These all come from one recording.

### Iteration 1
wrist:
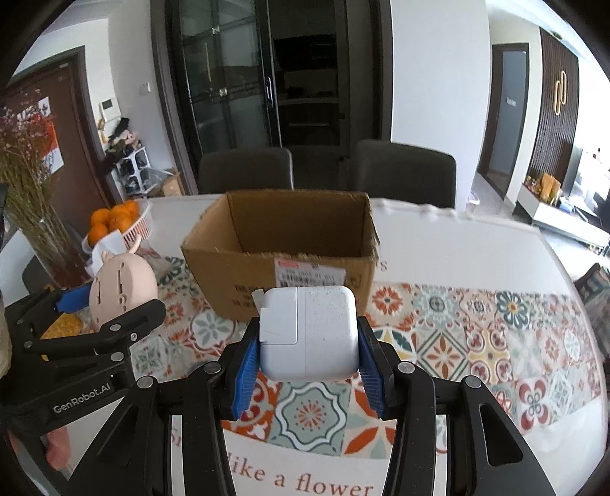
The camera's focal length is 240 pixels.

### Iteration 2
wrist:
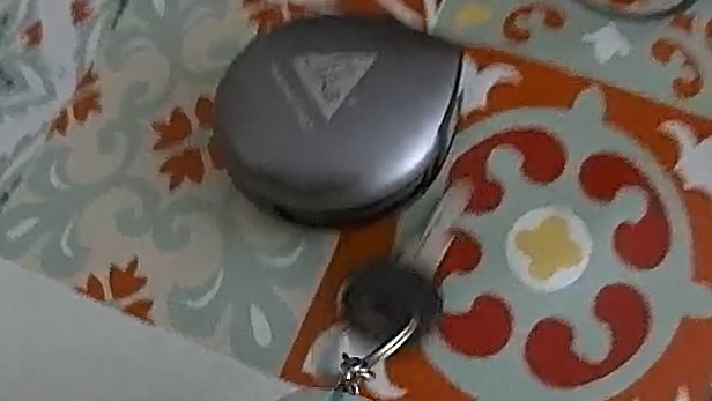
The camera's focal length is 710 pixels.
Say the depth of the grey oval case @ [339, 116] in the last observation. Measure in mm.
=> 150
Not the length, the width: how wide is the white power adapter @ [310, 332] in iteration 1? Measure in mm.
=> 44
